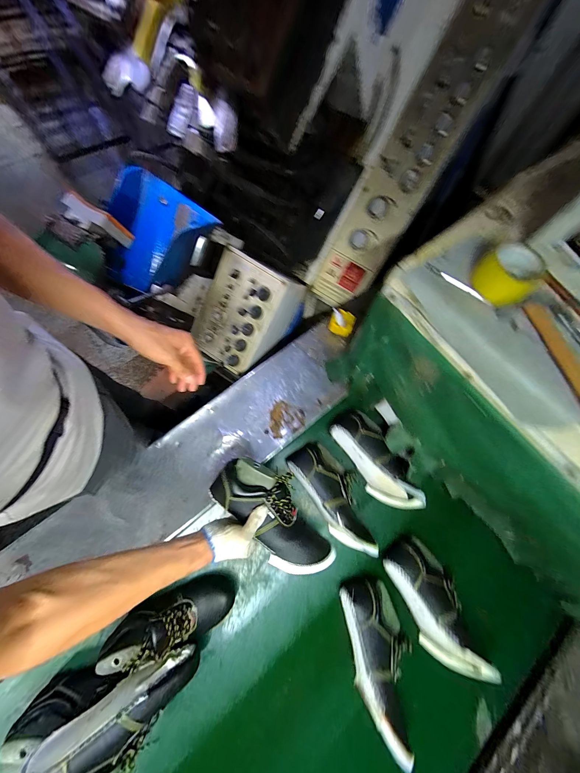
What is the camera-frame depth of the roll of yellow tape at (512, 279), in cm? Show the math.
Edge pixels: (531, 250), (483, 300)
Real size parallel to the image plane ≈ 12.0 cm
Size in the image = √((531 - 483)² + (300 - 250)²) = 69 px
Focal length ≈ 260 px
Depth = focal length × real size / size in the image = 260 × 12.0 / 69 = 45.2 cm
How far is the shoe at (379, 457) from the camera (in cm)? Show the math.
Edge pixels: (345, 412), (408, 510)
Real size parallel to the image plane ≈ 31.6 cm
Size in the image = √((408 - 345)² + (510 - 412)²) = 117 px
Depth = focal length × real size / size in the image = 260 × 31.6 / 117 = 70.2 cm
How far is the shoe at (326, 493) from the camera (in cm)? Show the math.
Edge pixels: (304, 445), (377, 557)
Real size parallel to the image plane ≈ 35.1 cm
Size in the image = √((377 - 304)² + (557 - 445)²) = 134 px
Depth = focal length × real size / size in the image = 260 × 35.1 / 134 = 68.1 cm
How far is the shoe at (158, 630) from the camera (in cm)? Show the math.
Edge pixels: (98, 656), (236, 593)
Real size parallel to the image plane ≈ 34.0 cm
Size in the image = √((236 - 98)² + (656 - 593)²) = 152 px
Depth = focal length × real size / size in the image = 260 × 34.0 / 152 = 58.2 cm
